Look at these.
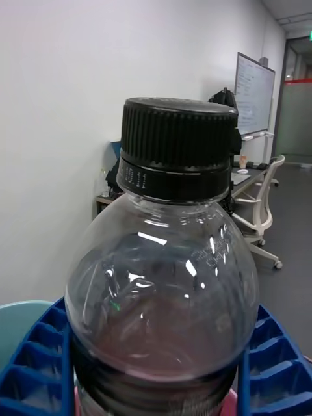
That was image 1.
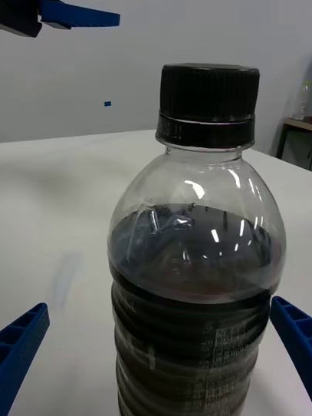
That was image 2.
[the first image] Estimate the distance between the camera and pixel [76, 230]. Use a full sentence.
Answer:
Pixel [76, 230] is at a depth of 173 centimeters.
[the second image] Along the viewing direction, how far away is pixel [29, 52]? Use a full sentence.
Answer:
Judging by eye, pixel [29, 52] is 106 centimeters from the camera.
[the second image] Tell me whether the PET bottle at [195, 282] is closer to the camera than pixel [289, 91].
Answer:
Yes.
